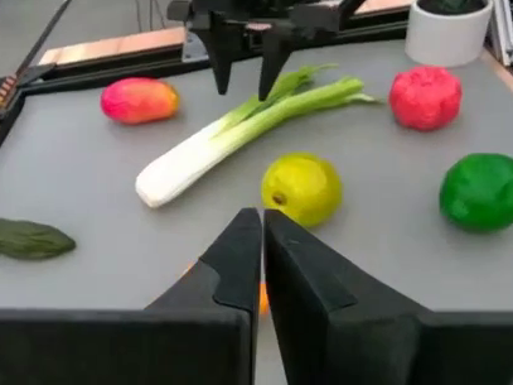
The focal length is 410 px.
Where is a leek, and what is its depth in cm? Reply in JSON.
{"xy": [243, 139], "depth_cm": 48.4}
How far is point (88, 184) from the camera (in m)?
0.509
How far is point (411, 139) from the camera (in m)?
0.468
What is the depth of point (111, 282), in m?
0.398
